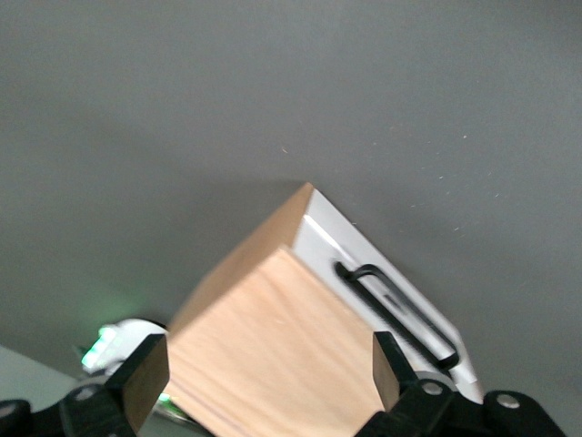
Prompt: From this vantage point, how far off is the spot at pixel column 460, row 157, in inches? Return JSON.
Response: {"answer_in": 18}

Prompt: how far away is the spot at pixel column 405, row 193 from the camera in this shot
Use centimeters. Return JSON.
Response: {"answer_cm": 50}

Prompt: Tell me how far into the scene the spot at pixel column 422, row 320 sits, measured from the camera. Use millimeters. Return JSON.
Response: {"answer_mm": 397}

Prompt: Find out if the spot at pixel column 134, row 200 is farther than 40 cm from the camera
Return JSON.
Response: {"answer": true}

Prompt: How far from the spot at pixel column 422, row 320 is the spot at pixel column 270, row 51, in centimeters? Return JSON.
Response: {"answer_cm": 38}

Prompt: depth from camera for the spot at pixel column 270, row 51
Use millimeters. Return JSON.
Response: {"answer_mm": 449}

